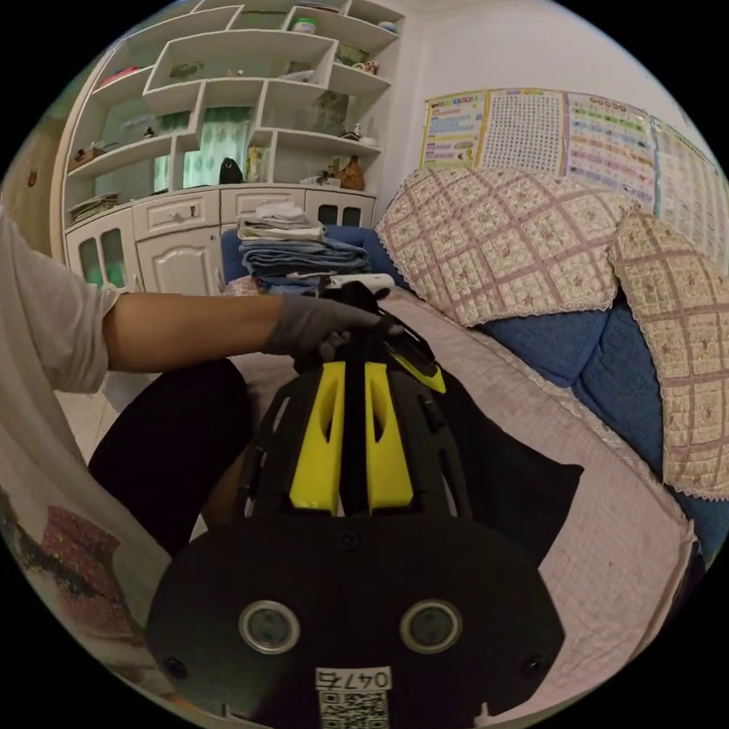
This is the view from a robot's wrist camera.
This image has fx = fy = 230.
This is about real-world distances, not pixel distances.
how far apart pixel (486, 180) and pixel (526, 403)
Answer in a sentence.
Between pixel (486, 180) and pixel (526, 403), the distance is 80.1 centimeters.

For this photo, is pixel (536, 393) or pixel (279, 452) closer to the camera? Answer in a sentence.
Between pixel (536, 393) and pixel (279, 452), the one more in the foreground is pixel (279, 452).

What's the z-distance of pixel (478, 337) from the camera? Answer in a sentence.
The z-distance from the camera to pixel (478, 337) is 65.2 centimeters.

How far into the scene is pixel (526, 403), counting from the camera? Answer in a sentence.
From the lens, pixel (526, 403) is about 43.2 centimeters away.

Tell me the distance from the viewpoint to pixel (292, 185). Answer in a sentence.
From where the picture was taken, pixel (292, 185) is about 108.7 centimeters away.

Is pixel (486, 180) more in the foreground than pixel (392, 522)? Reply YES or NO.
NO

